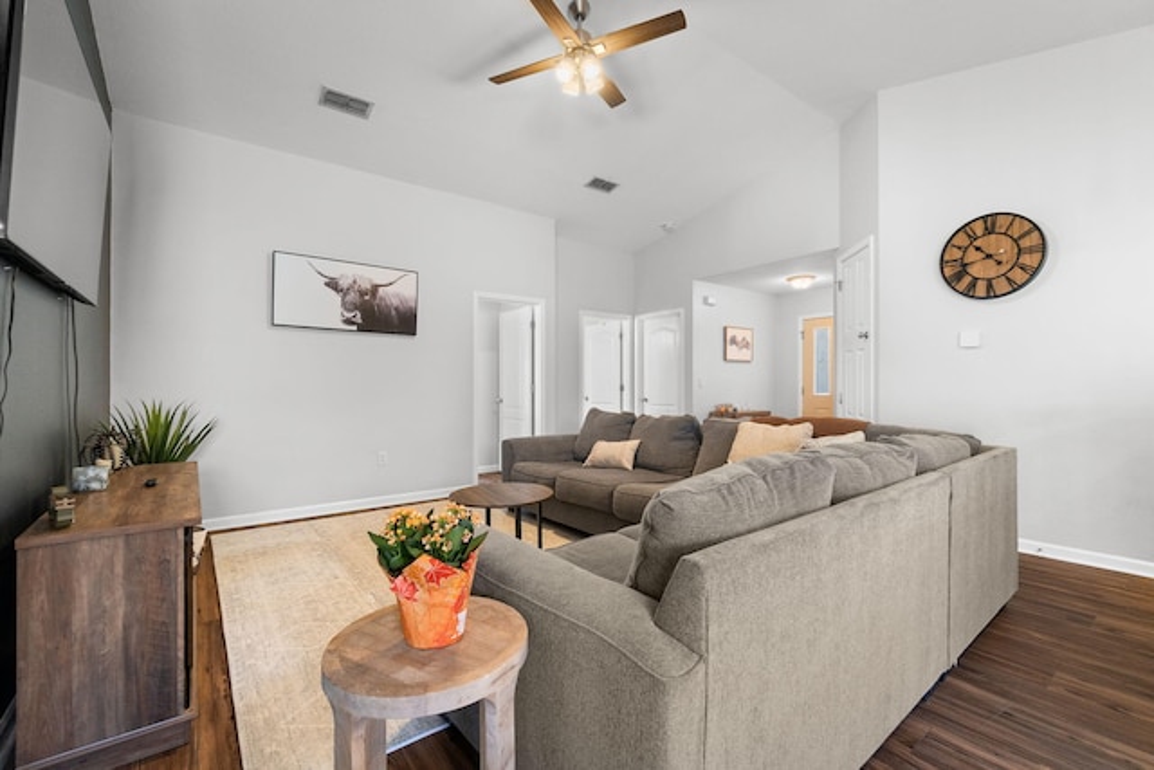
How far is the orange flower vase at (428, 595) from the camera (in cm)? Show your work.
Opposite edges: (426, 554), (426, 650)
Physical size ≈ 18.9 cm
Size in pixels = 650 − 554 = 96 px
Focal length ≈ 510 px
Distance = focal length × physical size / size in pixels = 510 × 18.9 / 96 = 100.4 cm
